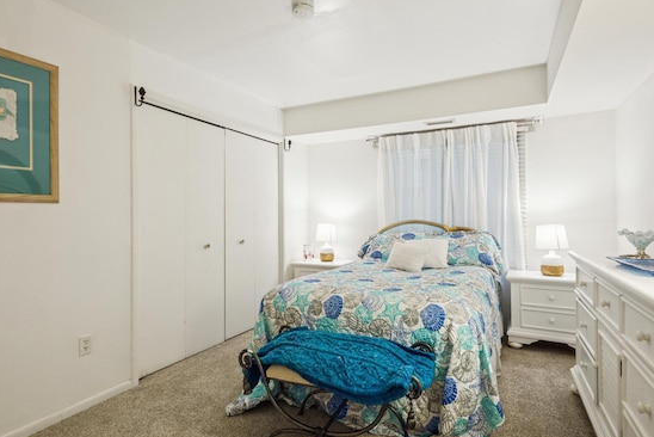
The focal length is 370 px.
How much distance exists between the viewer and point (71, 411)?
2.13 meters

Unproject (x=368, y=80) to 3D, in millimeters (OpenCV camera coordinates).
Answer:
(377, -1270, 3437)

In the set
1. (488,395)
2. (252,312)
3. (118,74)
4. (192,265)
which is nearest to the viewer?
(488,395)

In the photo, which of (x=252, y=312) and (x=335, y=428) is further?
(x=252, y=312)

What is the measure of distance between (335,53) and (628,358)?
255 cm

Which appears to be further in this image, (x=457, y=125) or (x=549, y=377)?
(x=457, y=125)

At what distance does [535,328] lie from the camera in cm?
316

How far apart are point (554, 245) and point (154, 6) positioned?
3481 mm

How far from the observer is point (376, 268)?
10.3ft

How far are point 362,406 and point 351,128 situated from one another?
2783 millimetres

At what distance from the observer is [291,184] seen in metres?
4.45

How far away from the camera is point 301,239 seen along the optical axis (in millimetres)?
4628

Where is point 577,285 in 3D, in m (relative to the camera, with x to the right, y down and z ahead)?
(1.59, 0.43, 2.39)

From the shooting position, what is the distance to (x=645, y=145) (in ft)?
8.61

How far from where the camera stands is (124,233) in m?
2.49

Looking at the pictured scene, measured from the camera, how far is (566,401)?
7.36 feet

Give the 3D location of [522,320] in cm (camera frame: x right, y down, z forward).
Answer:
(167, 88, 321)

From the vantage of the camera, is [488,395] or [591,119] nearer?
[488,395]

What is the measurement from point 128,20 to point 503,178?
3.38 m

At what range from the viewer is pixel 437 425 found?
72.7 inches

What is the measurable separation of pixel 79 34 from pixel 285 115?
232cm

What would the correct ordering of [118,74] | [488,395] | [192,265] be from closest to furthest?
[488,395] → [118,74] → [192,265]

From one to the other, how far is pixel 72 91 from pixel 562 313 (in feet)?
12.8
